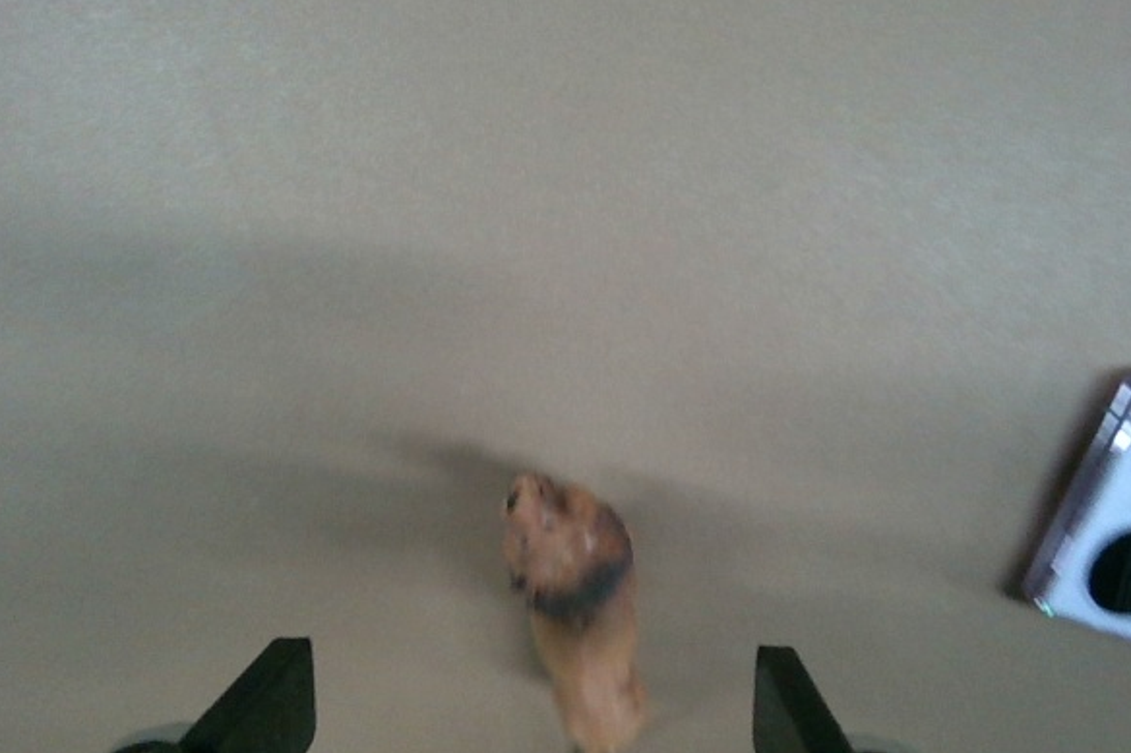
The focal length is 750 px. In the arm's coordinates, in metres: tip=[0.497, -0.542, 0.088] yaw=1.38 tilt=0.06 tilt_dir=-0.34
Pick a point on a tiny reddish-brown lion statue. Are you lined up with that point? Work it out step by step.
Tiny reddish-brown lion statue: at (578, 601)
Going straight down, the gripper lands at: (545, 622)
Gap right in the image ≈ 0.009 m
Gap up in the image ≈ 0.011 m
Image right, in the arm's axes = (cos(yaw), sin(yaw)) = (cos(1.38), sin(1.38)) = (0.190, 0.982)
Image up, in the arm's axes = (-sin(yaw), cos(yaw)) = (-0.982, 0.190)
Move = gap right * image right + gap up * image up = 0.009 * (0.190, 0.982) + 0.011 * (-0.982, 0.190) = (-0.009, 0.011) m
Goal = tip + move = (0.497, -0.542) + (-0.009, 0.011) = (0.488, -0.531) m
Distance to move = sqrt((-0.009)^2 + 0.011^2) = 0.014 m
Lined up (within 0.02 m)? 0.014 < 0.02, so yes
